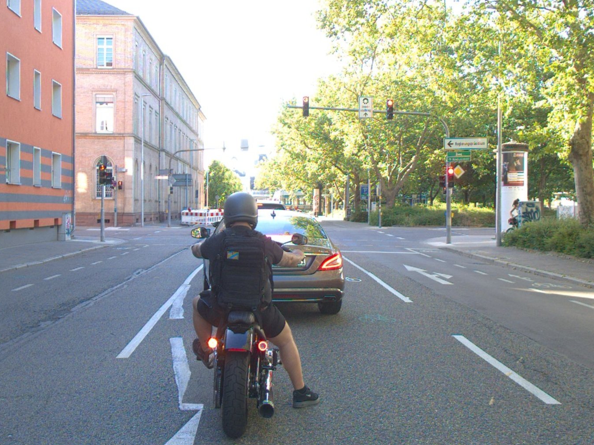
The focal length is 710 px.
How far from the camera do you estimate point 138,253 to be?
23.4 m

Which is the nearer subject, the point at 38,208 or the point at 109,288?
the point at 109,288

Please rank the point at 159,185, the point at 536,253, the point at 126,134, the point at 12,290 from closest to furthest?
the point at 12,290 < the point at 536,253 < the point at 126,134 < the point at 159,185

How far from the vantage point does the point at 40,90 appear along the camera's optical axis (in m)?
26.3

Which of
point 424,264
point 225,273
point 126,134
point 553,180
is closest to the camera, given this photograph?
point 225,273

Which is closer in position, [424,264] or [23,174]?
[424,264]

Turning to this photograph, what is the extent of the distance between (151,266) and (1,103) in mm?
8422

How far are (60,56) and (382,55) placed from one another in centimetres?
1361

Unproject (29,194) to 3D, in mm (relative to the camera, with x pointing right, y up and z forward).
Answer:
(-9548, 933, 25044)

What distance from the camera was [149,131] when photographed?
54.8 metres

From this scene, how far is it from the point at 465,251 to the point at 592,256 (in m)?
5.40

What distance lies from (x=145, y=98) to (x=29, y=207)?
29271mm

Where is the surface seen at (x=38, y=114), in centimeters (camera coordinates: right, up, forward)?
(-962, 383, 2613)

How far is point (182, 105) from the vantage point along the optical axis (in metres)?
75.5

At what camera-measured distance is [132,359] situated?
718 centimetres

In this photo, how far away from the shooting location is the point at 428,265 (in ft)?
63.4

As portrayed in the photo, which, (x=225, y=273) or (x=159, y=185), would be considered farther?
(x=159, y=185)

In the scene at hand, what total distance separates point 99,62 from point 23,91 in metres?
24.6

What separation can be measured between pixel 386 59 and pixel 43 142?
13208mm

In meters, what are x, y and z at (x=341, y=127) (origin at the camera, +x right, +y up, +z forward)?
(3.81, 7.72, 60.50)

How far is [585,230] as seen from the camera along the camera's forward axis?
20721mm

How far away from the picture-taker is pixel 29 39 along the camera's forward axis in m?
24.9

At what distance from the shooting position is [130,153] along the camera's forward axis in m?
47.7
